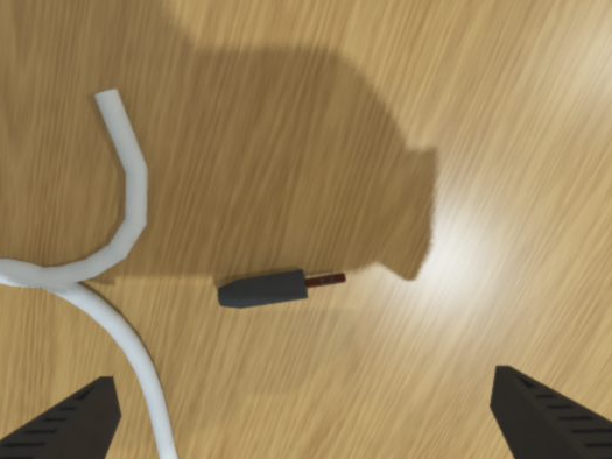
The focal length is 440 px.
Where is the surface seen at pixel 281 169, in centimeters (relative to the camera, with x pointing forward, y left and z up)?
(14.5, 0.8, 2.0)

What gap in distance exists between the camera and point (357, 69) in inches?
5.34

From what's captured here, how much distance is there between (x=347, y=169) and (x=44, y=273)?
110 millimetres

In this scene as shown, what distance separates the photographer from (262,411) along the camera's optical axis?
0.175 meters

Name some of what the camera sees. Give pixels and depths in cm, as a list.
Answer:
- plug (272, 288): 14.7 cm

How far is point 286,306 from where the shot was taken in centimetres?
16.0

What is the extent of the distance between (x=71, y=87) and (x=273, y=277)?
0.088 meters

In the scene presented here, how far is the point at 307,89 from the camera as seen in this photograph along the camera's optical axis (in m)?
0.137

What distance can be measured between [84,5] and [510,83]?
0.424 ft

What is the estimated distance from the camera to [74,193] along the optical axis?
14.7 centimetres

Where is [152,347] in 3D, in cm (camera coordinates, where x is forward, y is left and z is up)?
(16.6, 5.9, -4.6)

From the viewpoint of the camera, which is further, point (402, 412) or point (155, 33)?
point (402, 412)

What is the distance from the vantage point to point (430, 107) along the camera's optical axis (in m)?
0.139

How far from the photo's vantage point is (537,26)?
5.22 inches

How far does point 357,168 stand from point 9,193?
118mm

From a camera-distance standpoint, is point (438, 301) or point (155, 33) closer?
point (155, 33)

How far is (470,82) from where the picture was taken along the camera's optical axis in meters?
0.137
